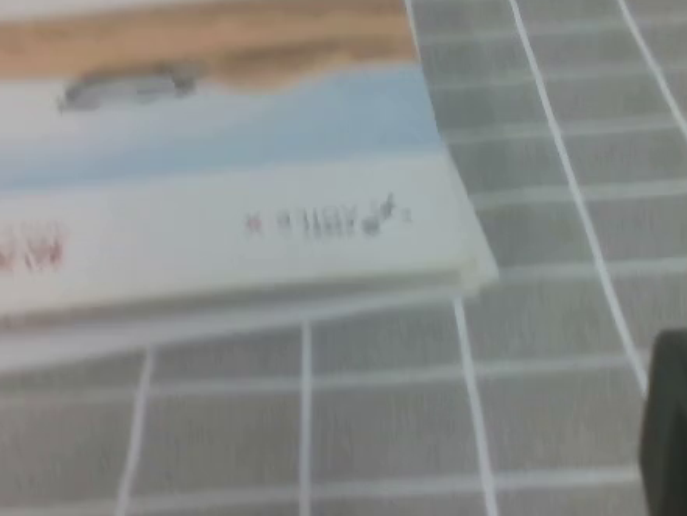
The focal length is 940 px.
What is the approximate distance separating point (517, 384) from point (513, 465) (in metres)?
0.027

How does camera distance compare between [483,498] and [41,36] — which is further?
[41,36]

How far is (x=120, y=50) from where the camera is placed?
38.6 cm

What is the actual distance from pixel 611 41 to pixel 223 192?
18.9 centimetres

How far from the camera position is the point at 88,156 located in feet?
1.096

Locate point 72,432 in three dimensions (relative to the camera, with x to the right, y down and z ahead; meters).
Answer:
(-0.077, 0.050, 0.272)

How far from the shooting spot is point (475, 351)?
0.280m

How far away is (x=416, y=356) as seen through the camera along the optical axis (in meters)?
0.281

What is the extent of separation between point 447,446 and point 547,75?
186mm

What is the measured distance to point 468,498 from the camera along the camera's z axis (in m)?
0.246

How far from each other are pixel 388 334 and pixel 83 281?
9.4 centimetres

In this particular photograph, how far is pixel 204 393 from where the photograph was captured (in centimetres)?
27.8

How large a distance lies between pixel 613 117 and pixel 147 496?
221 millimetres

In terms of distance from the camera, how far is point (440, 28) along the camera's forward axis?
0.417 m

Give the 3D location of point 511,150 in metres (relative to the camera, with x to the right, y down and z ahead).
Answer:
(0.063, -0.040, 0.349)

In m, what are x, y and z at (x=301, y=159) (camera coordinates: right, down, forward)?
(-0.015, -0.034, 0.325)

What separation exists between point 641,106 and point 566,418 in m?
0.155

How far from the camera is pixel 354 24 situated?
1.275ft

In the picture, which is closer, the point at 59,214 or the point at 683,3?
the point at 59,214

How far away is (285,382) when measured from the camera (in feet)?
0.912

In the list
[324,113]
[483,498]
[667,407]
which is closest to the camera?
[667,407]

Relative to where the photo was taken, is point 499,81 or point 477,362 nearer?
point 477,362

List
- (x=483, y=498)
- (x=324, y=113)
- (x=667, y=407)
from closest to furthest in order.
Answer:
1. (x=667, y=407)
2. (x=483, y=498)
3. (x=324, y=113)
